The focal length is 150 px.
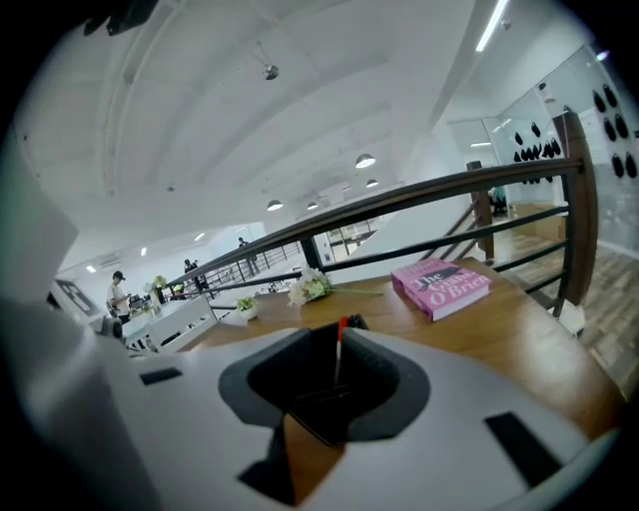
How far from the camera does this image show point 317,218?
2.025 feet

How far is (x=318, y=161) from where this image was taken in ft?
14.36

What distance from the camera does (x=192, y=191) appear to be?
119.37 inches

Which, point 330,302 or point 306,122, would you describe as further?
point 306,122

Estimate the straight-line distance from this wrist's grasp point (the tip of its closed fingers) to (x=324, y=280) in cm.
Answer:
40.7

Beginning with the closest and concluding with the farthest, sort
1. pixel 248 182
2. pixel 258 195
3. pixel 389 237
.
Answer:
pixel 389 237 < pixel 248 182 < pixel 258 195

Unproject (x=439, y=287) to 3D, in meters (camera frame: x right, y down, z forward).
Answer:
(0.252, 0.077, 0.280)

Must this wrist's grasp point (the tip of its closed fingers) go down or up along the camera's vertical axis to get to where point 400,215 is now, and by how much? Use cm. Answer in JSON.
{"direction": "up", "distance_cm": 54.6}

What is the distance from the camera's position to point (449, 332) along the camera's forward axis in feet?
0.64

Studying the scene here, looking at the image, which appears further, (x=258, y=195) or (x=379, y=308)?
(x=258, y=195)

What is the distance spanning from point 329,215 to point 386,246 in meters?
1.48

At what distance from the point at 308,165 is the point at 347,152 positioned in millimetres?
1339

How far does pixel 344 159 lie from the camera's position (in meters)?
4.32

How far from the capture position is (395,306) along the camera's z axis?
0.33 m

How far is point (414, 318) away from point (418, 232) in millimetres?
1801

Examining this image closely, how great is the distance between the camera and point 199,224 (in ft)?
11.06

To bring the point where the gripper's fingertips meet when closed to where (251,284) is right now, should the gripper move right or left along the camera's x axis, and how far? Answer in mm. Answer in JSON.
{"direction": "left", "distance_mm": 479}

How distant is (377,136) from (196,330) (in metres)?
5.32

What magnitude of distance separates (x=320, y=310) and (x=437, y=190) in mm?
570

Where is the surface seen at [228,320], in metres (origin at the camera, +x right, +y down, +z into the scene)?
(-0.411, 0.285, 0.532)

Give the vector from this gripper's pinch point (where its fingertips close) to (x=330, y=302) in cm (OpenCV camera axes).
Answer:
(2.3, 10.5, 35.3)

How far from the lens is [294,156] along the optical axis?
152.57 inches

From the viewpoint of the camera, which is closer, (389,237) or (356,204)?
(356,204)

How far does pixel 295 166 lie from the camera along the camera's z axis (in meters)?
4.32

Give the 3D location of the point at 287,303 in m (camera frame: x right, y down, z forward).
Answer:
(-0.150, 0.197, 0.553)

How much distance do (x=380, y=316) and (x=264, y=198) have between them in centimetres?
593.8

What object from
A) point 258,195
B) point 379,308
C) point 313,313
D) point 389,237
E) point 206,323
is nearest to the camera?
point 379,308
